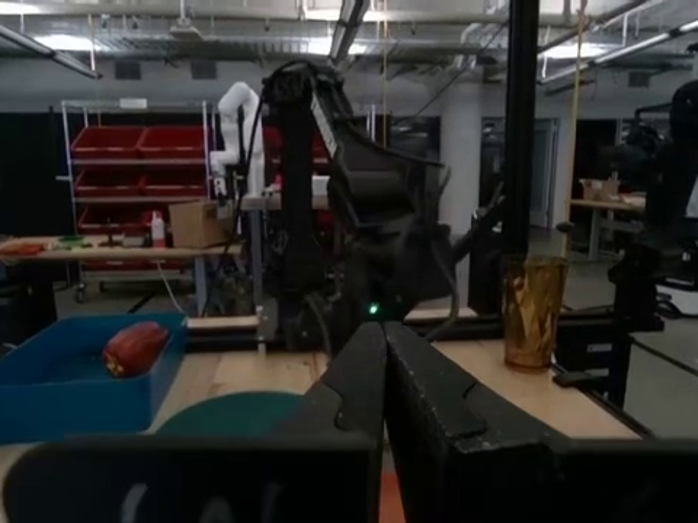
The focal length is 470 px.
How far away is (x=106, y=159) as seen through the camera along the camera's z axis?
11.434ft

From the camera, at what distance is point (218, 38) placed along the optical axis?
177.45 inches

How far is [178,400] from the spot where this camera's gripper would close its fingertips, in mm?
549

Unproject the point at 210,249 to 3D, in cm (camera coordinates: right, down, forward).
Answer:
(-77.1, -6.8, 261.1)

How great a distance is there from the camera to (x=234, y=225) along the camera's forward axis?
259.1cm

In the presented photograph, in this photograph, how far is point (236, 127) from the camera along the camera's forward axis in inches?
99.75

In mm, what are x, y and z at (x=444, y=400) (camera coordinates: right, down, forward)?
(14, 20, 68)

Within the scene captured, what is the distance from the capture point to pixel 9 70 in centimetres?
453.6

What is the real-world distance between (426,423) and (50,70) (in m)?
5.726

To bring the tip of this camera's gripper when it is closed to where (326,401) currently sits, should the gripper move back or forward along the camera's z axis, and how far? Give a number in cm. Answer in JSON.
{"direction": "back", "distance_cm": 4.1}

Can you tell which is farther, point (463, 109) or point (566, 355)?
point (463, 109)

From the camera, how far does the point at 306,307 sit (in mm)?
744

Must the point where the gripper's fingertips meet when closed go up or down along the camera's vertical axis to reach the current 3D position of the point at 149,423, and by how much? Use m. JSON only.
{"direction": "down", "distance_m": 0.160}

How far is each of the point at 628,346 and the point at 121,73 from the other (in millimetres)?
5165

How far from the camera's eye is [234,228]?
2617 mm

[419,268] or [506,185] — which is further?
[506,185]

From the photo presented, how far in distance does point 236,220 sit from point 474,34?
11.291ft

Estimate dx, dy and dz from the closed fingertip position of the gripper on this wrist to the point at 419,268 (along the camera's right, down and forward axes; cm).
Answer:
(5.3, -1.4, 30.7)

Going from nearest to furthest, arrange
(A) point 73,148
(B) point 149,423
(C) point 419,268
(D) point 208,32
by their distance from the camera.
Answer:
(C) point 419,268, (B) point 149,423, (A) point 73,148, (D) point 208,32

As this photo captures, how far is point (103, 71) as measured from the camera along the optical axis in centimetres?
465.9

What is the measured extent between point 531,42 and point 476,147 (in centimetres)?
437.7

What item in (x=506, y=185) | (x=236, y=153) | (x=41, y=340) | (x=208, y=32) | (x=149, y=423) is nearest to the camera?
(x=149, y=423)

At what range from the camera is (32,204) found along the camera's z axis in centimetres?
354.7

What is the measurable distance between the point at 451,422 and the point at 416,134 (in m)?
5.047

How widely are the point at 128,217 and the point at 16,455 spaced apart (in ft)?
11.100

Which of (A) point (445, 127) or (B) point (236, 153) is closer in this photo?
(B) point (236, 153)

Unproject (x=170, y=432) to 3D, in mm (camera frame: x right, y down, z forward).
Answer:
(-150, 144, 394)
